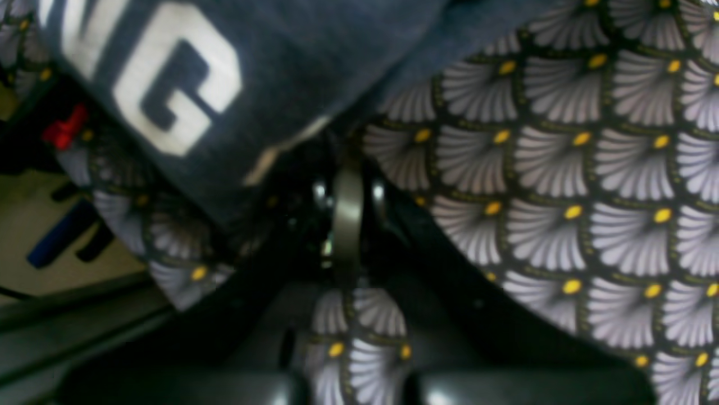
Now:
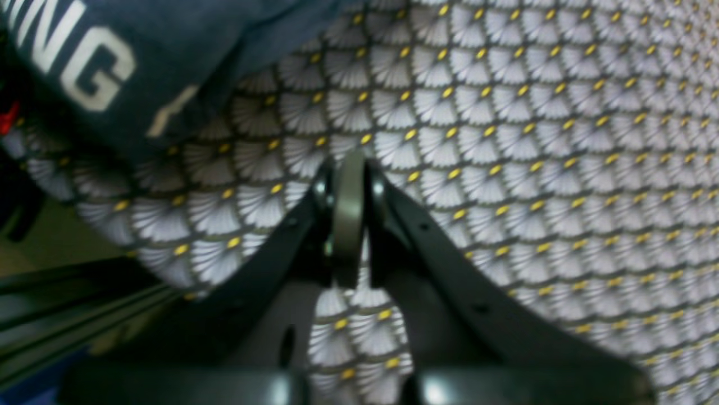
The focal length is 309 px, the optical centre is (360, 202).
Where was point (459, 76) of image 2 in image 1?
out of view
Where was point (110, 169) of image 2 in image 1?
[193, 216]
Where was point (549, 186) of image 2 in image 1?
out of view
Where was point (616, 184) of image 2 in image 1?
out of view
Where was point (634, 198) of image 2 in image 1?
out of view
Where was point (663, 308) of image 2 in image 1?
out of view
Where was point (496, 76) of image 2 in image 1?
out of view
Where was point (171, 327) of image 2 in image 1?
on the gripper
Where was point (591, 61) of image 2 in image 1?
out of view
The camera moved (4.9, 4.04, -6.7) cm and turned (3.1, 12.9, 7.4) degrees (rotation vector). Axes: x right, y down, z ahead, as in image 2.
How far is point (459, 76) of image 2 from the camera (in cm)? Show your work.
In image 1: out of view, so can't triangulate
Depth ≈ 20.6 cm
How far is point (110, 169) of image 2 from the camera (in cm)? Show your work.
In image 1: (193, 216)
Lens distortion: small
Without the rotation = (193, 216) rotated by (-3.1, -12.9, -7.4) degrees = (93, 267)
Shift in y = 267 − 169 = 98 px
Pixels from centre = 267 − 202 = 65 px
Depth = (focal length × move down − pixels from centre × move ahead) / shift = (309 × 4.04 − 65 × (-6.7)) / 98 = (1248.36 − (-435.5)) / 98 = 1683.86 / 98 = 17.2 cm
